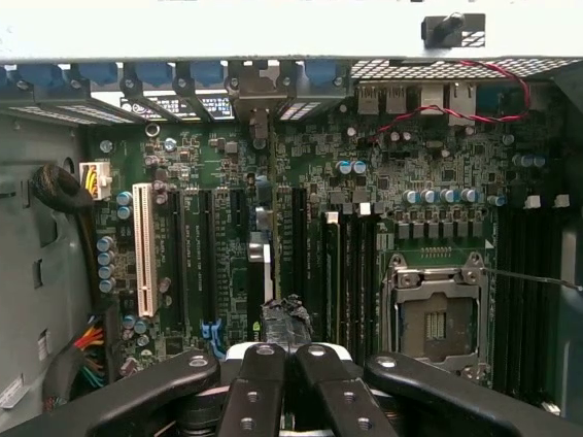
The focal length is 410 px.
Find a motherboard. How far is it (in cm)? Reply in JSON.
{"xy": [359, 214], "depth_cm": 26.1}
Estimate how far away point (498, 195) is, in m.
0.278
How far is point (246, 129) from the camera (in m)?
0.268
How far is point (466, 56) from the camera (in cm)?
12.2
